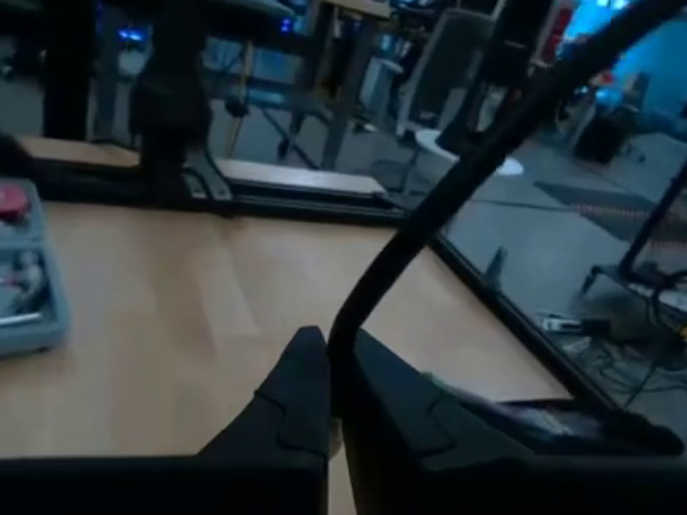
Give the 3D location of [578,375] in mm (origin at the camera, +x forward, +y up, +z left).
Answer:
(539, -118, -231)

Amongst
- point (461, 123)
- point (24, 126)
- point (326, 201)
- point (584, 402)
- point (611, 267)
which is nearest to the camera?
point (584, 402)

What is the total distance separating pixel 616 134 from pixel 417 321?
5.49 metres

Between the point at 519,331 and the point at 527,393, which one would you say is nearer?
the point at 527,393

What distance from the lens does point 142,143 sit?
573 millimetres

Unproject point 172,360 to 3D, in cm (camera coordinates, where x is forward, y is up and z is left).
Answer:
(39.9, -8.2, 13.7)

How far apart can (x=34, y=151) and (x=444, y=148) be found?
5.001ft

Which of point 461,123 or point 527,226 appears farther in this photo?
point 527,226

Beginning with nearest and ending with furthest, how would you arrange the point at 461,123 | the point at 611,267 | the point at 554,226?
1. the point at 461,123
2. the point at 611,267
3. the point at 554,226

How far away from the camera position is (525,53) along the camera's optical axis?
69.40 inches

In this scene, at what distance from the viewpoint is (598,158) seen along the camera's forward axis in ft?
18.07

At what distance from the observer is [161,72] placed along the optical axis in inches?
20.12

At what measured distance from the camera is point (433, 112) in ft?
9.36

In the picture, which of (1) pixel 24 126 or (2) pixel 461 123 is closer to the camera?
(2) pixel 461 123

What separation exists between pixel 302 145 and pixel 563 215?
2.02m

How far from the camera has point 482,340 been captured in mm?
574

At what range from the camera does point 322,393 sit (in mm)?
74

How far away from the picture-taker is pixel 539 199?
4.16 meters

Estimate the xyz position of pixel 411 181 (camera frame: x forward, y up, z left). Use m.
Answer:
(3.241, 0.464, -0.404)

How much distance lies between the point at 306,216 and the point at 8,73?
3.37 m

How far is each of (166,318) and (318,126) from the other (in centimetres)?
303.0

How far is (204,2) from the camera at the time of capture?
1.591 feet

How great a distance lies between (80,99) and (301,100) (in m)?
2.32
